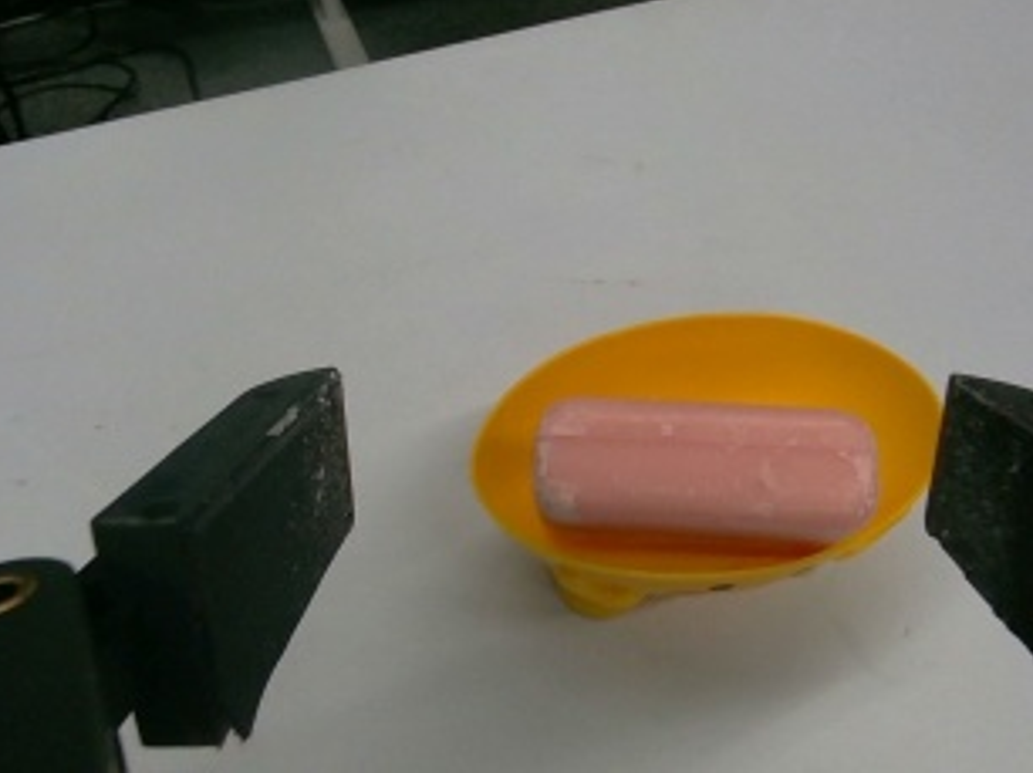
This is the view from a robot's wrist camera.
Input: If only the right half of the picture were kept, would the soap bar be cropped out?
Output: no
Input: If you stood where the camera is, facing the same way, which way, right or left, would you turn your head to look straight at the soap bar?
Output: right
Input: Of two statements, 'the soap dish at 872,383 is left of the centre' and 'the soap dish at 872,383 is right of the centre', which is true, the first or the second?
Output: the second
